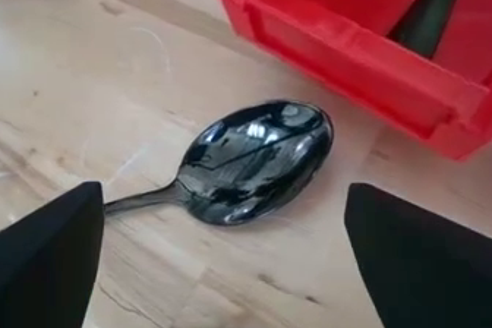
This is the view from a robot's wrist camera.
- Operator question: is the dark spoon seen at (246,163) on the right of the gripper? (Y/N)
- Y
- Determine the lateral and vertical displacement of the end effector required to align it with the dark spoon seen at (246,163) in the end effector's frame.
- 1.3 cm right, 2.3 cm down
